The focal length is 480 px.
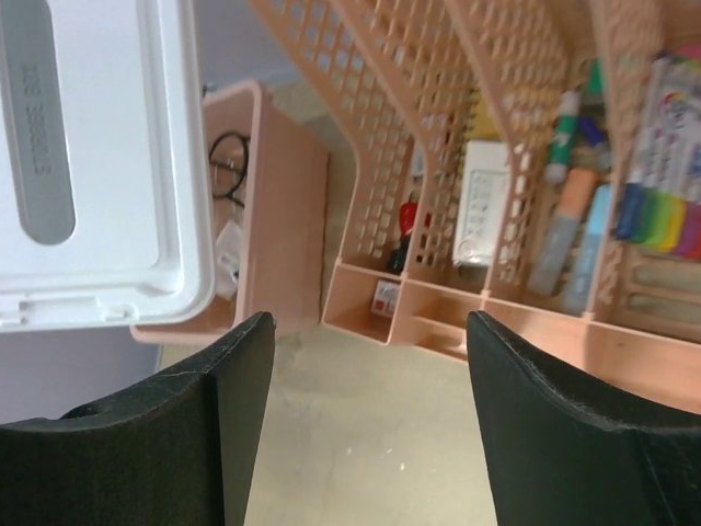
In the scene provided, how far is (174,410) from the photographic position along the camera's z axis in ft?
0.251

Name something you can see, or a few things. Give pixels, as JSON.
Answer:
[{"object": "black wire ring tripod", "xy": [227, 167]}]

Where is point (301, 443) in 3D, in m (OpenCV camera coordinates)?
(-0.060, 0.222, 0.584)

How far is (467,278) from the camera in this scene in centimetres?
48.1

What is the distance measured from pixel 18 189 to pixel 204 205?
126mm

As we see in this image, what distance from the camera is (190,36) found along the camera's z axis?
322 millimetres

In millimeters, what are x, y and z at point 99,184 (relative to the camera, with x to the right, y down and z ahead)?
(-171, -53, 333)

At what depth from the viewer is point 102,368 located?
31.21 inches

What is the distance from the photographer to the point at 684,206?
334mm

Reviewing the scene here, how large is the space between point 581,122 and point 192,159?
33.7 cm

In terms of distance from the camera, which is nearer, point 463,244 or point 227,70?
point 463,244

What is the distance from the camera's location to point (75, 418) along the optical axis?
0.071m

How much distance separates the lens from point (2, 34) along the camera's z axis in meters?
0.327

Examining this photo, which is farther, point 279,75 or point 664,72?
point 279,75

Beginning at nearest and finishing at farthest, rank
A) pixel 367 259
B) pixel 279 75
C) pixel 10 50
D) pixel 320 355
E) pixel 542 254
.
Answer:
pixel 10 50 → pixel 542 254 → pixel 367 259 → pixel 320 355 → pixel 279 75

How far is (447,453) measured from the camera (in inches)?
18.46

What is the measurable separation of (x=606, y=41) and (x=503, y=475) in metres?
0.250

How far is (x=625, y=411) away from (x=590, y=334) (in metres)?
0.303
